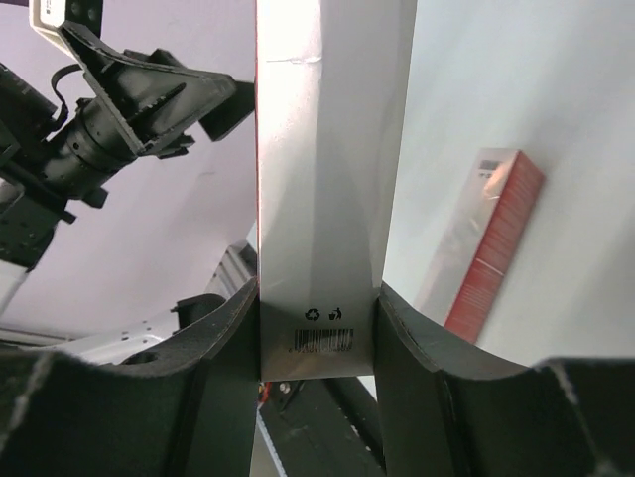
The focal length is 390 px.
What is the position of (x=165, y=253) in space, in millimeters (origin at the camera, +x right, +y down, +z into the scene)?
(-319, 26, 787)

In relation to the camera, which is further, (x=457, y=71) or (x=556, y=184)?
(x=457, y=71)

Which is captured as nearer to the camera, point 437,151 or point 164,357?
point 164,357

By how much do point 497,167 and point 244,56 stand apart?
1.801ft

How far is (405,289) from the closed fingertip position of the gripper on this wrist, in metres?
0.308

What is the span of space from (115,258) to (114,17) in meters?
0.417

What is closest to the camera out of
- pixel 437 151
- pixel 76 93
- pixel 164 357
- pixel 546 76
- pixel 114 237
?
pixel 164 357

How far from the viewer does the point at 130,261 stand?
0.761 m

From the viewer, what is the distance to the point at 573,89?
36.6cm

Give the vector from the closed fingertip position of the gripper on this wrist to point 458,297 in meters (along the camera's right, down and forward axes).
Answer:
(0.118, 0.031, 0.180)

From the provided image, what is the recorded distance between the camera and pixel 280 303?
4.62 inches

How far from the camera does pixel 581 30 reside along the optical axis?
14.98 inches

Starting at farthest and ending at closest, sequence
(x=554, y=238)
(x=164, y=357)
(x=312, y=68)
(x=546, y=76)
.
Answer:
(x=546, y=76) > (x=554, y=238) > (x=312, y=68) > (x=164, y=357)

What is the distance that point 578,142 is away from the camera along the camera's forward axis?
1.134 feet

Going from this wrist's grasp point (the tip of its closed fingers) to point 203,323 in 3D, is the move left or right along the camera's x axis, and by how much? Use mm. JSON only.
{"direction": "left", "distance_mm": 28}

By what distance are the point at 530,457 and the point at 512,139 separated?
1.368 ft

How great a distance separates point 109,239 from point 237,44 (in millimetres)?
433

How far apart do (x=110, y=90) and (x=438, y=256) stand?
29.8 centimetres

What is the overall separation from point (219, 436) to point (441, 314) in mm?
282

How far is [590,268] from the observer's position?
30.5 cm

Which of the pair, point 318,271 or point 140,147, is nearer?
point 318,271

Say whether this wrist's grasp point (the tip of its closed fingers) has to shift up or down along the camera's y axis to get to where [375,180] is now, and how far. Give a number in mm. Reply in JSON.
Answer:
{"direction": "up", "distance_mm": 34}

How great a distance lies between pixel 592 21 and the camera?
0.375 meters

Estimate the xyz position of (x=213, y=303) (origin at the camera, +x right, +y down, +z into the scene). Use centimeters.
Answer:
(-15.0, 8.7, 53.7)

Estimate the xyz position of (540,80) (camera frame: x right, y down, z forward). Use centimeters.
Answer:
(22.6, -16.5, 39.7)

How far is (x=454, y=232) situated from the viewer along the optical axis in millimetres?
351

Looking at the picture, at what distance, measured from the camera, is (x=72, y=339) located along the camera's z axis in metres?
0.766
